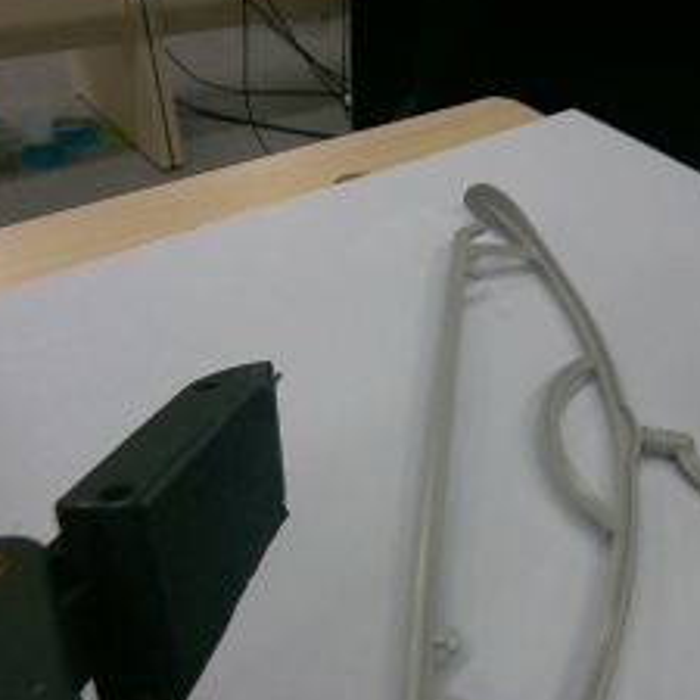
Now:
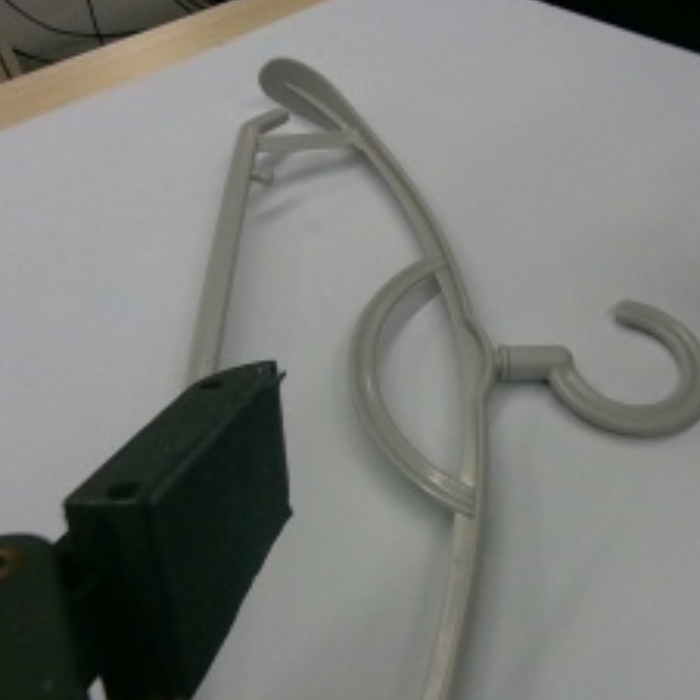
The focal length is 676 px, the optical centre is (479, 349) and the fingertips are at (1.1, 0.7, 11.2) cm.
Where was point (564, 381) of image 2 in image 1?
[688, 459]
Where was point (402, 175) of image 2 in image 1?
[571, 287]
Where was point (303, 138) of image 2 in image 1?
[495, 248]
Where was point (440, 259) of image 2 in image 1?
[599, 356]
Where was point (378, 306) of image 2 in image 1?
[559, 380]
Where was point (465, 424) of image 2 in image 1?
[618, 476]
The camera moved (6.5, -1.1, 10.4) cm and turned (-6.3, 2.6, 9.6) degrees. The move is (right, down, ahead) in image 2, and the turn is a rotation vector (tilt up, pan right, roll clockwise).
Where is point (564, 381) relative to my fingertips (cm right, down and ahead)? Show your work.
Same point in image 1: (688, 459)
Lens distortion: small
Without the rotation = (688, 459) rotated by (6.3, -2.6, -9.6) degrees = (662, 350)
Disparity in x = 662 - 564 = 98 px
Pixels from centre = 662 - 479 = 183 px
Depth = (focal length * move right - pixels from centre * move ahead) / disparity = (676 * 6.5 - 183 * 10.4) / 98 = (4394 - 1903.2) / 98 = 2490.8 / 98 = 25.4 cm
Right of the camera = (x - centre x) * depth / focal length = (564 - 479) * 25.4 / 676 = 3.2 cm
Down from the camera = (y - centre y) * depth / focal length = (381 - 349) * 25.4 / 676 = 1.2 cm
Offset = (right, down, depth) - fingertips = (3.2, 1.2, 25.4) - (1.1, 0.7, 11.2) = (2.1, 0.5, 14.2) cm
Between the fingers? no
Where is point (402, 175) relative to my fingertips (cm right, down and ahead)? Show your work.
Same point in image 1: (571, 287)
Lens distortion: small
Without the rotation = (571, 287) rotated by (6.3, -2.6, -9.6) degrees = (523, 200)
Disparity in x = 523 - 402 = 121 px
Pixels from centre = 523 - 479 = 44 px
Depth = (focal length * move right - pixels from centre * move ahead) / disparity = (676 * 6.5 - 44 * 10.4) / 121 = (4394 - 457.6) / 121 = 3936.4 / 121 = 32.5 cm
Right of the camera = (x - centre x) * depth / focal length = (402 - 479) * 32.5 / 676 = -3.7 cm
Down from the camera = (y - centre y) * depth / focal length = (175 - 349) * 32.5 / 676 = -8.4 cm
Offset = (right, down, depth) - fingertips = (-3.7, -8.4, 32.5) - (1.1, 0.7, 11.2) = (-4.8, -9.1, 21.3) cm
Between the fingers? no
